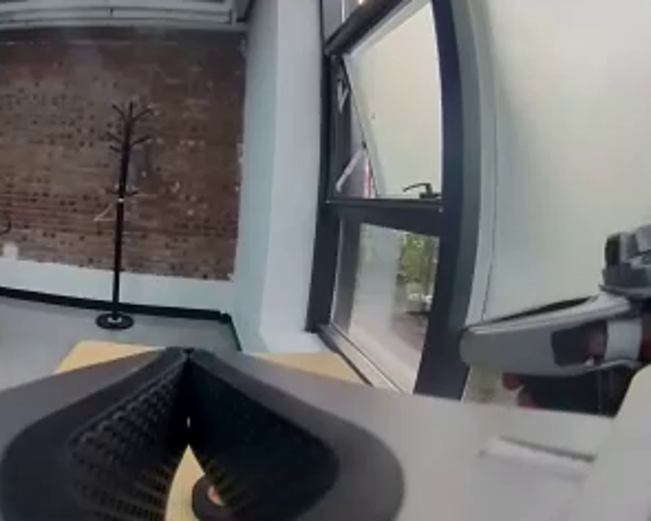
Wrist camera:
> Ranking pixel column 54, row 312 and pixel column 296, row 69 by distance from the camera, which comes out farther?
Pixel column 54, row 312
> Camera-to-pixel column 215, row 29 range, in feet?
~7.7 ft
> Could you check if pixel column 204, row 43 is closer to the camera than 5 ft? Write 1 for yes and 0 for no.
0
